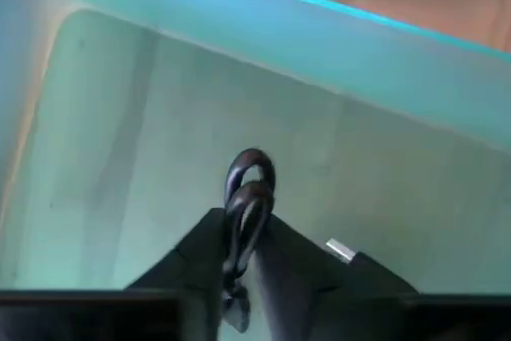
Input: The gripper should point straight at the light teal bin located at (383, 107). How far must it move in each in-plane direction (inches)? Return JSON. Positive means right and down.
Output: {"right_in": 2.4, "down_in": -1.4}
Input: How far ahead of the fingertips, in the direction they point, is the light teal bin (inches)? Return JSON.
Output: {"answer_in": 1.6}
